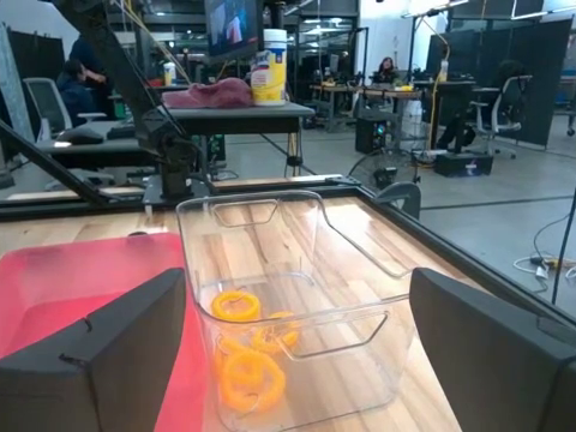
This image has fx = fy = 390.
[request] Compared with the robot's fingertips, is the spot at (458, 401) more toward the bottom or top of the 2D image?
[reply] The spot at (458, 401) is closer to the bottom edge than the robot's fingertips.
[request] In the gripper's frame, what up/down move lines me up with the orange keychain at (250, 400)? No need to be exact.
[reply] The gripper should go 0.16 m down.
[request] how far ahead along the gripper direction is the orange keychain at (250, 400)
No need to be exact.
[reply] That'd be 0.12 m.
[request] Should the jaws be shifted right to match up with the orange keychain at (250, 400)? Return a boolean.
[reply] False
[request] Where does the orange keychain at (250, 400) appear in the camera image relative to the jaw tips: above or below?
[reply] The orange keychain at (250, 400) appears below the jaw tips in the camera image.
